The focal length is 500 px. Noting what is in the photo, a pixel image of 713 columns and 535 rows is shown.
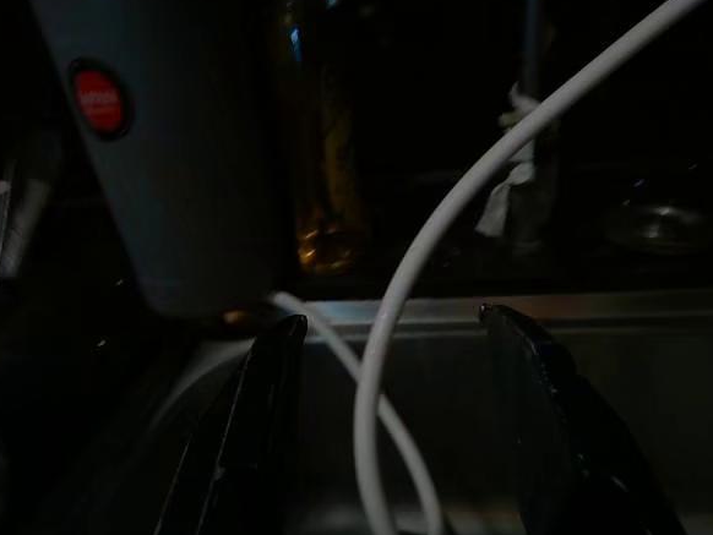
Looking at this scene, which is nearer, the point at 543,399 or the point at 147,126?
the point at 543,399

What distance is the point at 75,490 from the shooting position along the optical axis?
250mm

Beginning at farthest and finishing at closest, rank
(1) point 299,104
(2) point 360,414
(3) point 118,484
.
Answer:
(1) point 299,104, (3) point 118,484, (2) point 360,414

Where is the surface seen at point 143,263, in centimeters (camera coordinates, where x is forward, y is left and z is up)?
(34.3, 15.0, 0.3)

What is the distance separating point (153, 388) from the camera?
0.320 m

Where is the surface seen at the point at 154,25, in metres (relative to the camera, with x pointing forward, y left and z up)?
(0.263, 0.112, 0.134)

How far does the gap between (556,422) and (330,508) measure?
15.24 inches

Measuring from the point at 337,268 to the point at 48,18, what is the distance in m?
0.245

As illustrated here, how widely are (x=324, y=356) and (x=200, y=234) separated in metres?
0.127

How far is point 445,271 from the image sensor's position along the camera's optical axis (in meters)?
0.375

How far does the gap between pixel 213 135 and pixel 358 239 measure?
0.465 feet

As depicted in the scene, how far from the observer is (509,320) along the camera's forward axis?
10.1 centimetres

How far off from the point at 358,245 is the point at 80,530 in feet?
0.825

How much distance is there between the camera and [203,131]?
29.6 centimetres

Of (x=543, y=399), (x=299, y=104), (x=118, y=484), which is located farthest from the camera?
(x=299, y=104)

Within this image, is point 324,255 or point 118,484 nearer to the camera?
point 118,484

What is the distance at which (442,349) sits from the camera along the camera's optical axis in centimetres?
35.7

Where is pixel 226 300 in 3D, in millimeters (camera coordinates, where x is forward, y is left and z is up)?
(353, 94, -23)

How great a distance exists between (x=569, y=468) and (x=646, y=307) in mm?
321

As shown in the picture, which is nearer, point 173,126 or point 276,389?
point 276,389

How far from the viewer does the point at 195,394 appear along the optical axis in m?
0.339

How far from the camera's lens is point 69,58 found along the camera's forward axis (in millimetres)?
277

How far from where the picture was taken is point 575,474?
7.0 cm
